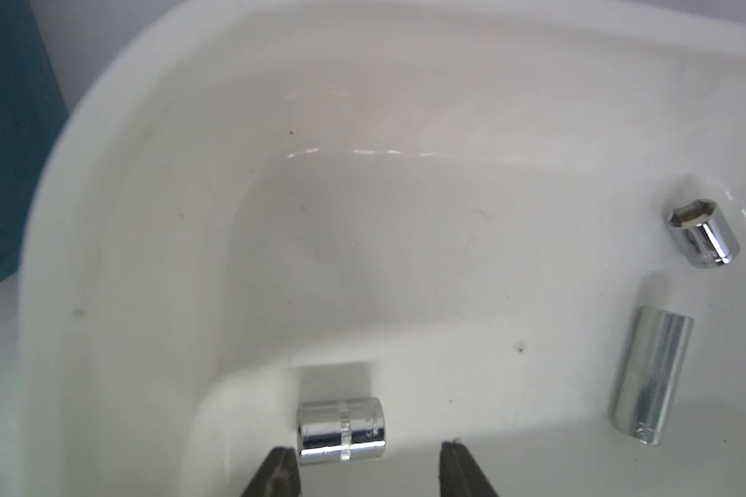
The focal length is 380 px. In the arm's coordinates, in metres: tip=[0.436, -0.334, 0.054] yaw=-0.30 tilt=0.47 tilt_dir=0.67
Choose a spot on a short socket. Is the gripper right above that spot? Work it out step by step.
Short socket: at (342, 430)
Going straight down, the gripper lands at: (330, 405)
Gap right in the picture: about 0.003 m
Gap up in the picture: about -0.007 m
Picture right, in the arm's axes = (cos(yaw), sin(yaw)) = (cos(-0.30), sin(-0.30)) = (0.955, -0.296)
Picture up, in the arm's axes = (-sin(yaw), cos(yaw)) = (0.296, 0.955)
Move = gap right * picture right + gap up * picture up = 0.003 * (0.955, -0.296) + (-0.007) * (0.296, 0.955) = (0.001, -0.008) m
Goal = tip + move = (0.436, -0.334) + (0.001, -0.008) = (0.437, -0.342) m
Length of the move = sqrt(0.001^2 + (-0.008)^2) = 0.008 m
Lined up (within 0.02 m)? 0.008 < 0.02, so yes
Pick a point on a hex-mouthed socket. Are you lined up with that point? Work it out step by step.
Hex-mouthed socket: at (703, 233)
Going straight down, the gripper lands at: (330, 405)
Gap right in the picture: about 0.135 m
Gap up in the picture: about 0.048 m
Picture right, in the arm's axes = (cos(yaw), sin(yaw)) = (cos(-0.30), sin(-0.30)) = (0.955, -0.296)
Picture up, in the arm's axes = (-sin(yaw), cos(yaw)) = (0.296, 0.955)
Move = gap right * picture right + gap up * picture up = 0.135 * (0.955, -0.296) + 0.048 * (0.296, 0.955) = (0.143, 0.006) m
Goal = tip + move = (0.436, -0.334) + (0.143, 0.006) = (0.579, -0.328) m
Length of the move = sqrt(0.143^2 + 0.006^2) = 0.143 m
Lined up (within 0.02 m)? 0.143 >= 0.02, so no
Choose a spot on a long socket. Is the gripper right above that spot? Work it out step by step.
Long socket: at (651, 382)
Going straight down, the gripper lands at: (330, 405)
Gap right in the picture: about 0.121 m
Gap up in the picture: about -0.005 m, after correcting for the viewing angle (in raw pixels, the point is above the landing spot)
Picture right, in the arm's axes = (cos(yaw), sin(yaw)) = (cos(-0.30), sin(-0.30)) = (0.955, -0.296)
Picture up, in the arm's axes = (-sin(yaw), cos(yaw)) = (0.296, 0.955)
Move = gap right * picture right + gap up * picture up = 0.121 * (0.955, -0.296) + (-0.005) * (0.296, 0.955) = (0.114, -0.041) m
Goal = tip + move = (0.436, -0.334) + (0.114, -0.041) = (0.550, -0.375) m
Length of the move = sqrt(0.114^2 + (-0.041)^2) = 0.121 m
Lined up (within 0.02 m)? 0.121 >= 0.02, so no
